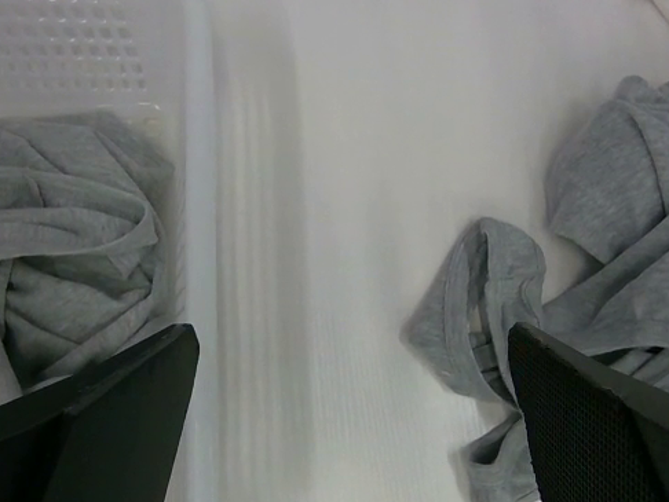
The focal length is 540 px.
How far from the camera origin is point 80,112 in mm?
364

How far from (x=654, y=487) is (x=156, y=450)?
0.320ft

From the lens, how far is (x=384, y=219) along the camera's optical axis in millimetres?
371

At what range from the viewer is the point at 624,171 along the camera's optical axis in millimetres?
341

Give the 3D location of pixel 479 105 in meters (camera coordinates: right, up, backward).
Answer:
(0.106, 0.106, -0.393)

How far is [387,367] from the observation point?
352 millimetres

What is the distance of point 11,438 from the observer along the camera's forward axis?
0.073m

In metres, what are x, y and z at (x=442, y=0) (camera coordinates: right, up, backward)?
(0.082, 0.189, -0.407)

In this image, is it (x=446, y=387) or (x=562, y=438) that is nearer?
(x=562, y=438)

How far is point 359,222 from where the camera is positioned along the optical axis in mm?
369

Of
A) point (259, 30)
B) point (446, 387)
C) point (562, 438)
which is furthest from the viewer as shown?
point (259, 30)

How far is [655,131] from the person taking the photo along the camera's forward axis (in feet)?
1.087

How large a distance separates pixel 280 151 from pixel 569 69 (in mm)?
228

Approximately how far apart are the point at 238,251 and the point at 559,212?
21.7cm

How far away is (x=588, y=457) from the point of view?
96mm

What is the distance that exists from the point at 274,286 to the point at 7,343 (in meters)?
0.154

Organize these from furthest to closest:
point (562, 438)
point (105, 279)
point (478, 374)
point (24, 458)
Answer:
point (478, 374)
point (105, 279)
point (562, 438)
point (24, 458)

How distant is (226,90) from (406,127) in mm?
129

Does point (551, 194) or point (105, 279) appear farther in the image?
point (551, 194)

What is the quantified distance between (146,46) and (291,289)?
0.561 feet

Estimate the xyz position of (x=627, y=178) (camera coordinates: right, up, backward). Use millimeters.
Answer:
(187, 47, -340)

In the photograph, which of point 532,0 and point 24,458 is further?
point 532,0

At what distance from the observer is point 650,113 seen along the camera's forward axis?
341 mm
